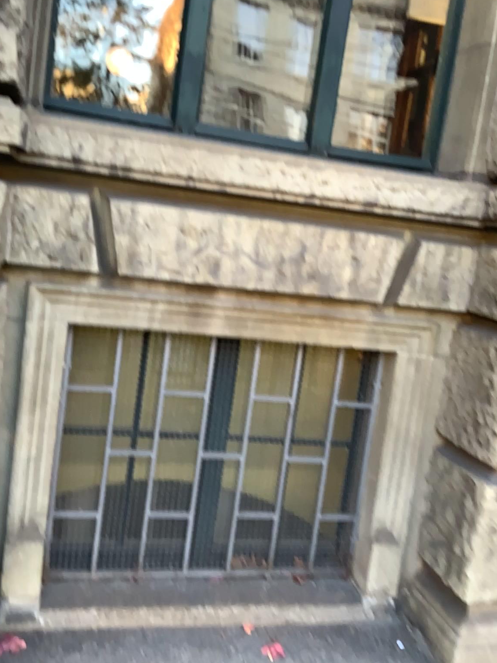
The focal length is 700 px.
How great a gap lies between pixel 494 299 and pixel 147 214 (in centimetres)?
127

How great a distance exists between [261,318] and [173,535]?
962mm

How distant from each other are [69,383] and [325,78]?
1528 mm

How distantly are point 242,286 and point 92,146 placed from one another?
688 millimetres

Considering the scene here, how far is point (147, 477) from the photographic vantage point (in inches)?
106

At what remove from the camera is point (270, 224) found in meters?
2.41

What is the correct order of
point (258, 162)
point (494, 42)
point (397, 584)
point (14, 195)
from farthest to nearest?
point (397, 584), point (494, 42), point (258, 162), point (14, 195)

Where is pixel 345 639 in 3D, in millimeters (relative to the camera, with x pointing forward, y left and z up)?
(2690, -367, -1164)

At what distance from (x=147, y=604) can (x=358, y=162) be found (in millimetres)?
1806

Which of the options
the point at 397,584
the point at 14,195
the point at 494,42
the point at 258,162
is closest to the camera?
the point at 14,195

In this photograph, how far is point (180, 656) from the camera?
246 cm

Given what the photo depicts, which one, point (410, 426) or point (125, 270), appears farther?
point (410, 426)

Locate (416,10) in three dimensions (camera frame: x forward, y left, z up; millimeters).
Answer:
(4463, -1106, 2106)

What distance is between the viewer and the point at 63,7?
231cm

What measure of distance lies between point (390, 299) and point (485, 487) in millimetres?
757

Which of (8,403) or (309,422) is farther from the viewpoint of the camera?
(309,422)

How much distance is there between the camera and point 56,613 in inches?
99.1

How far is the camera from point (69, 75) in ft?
8.07

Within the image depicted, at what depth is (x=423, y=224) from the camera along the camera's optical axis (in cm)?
258

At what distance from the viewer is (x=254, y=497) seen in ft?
9.30

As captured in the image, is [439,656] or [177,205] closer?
[177,205]

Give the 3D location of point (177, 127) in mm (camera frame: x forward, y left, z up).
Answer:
(2532, 264, 753)

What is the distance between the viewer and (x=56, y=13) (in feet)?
7.49
